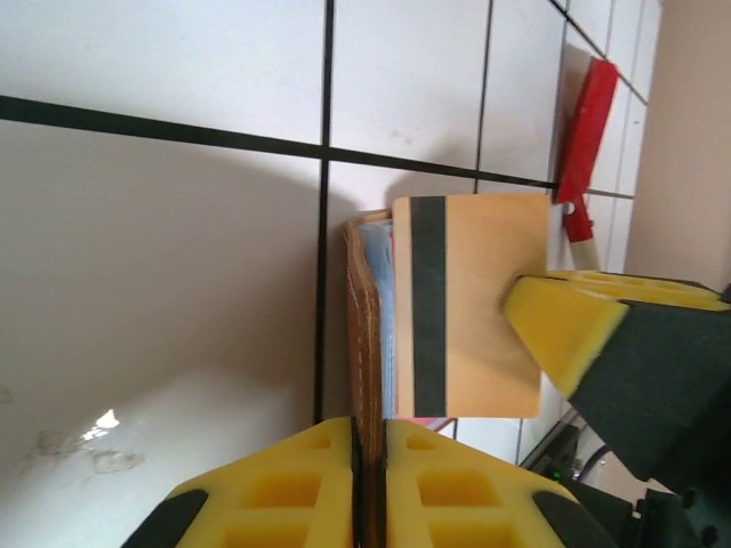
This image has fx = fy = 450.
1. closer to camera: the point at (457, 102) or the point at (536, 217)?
The point at (536, 217).
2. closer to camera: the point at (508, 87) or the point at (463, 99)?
The point at (463, 99).
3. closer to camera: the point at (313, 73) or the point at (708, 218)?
The point at (313, 73).
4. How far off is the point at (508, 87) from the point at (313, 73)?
About 13.4 cm.
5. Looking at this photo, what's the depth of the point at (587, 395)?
About 13.9 cm.
